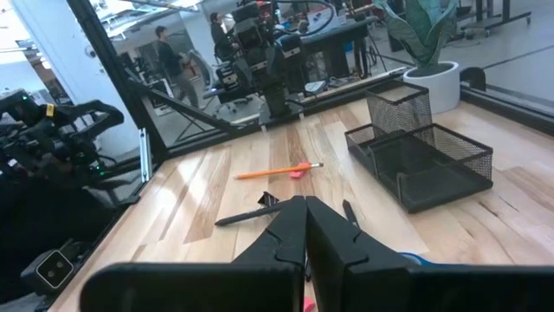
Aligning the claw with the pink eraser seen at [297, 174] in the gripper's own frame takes 2.2 centimeters to the right and 14.2 centimeters down.
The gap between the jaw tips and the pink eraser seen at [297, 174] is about 37.6 centimeters.
